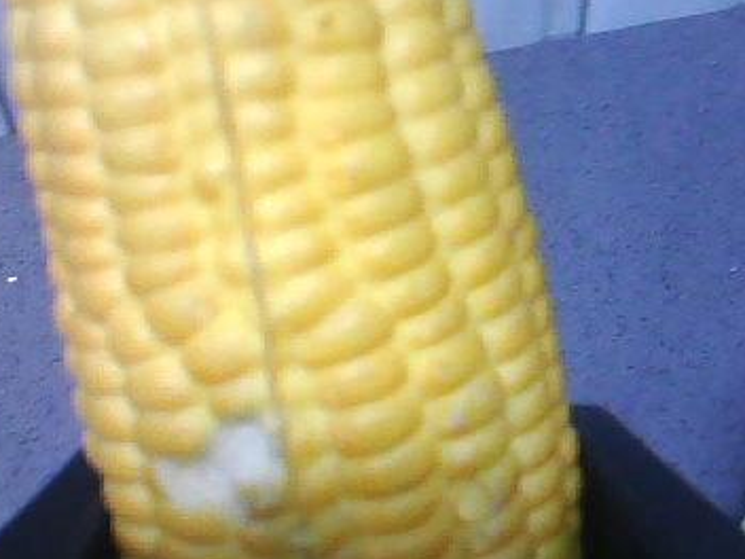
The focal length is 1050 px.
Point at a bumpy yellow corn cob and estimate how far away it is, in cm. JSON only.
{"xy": [305, 322], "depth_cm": 8.4}
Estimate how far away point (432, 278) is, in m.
0.09
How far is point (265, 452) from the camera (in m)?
0.08
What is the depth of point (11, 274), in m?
0.58
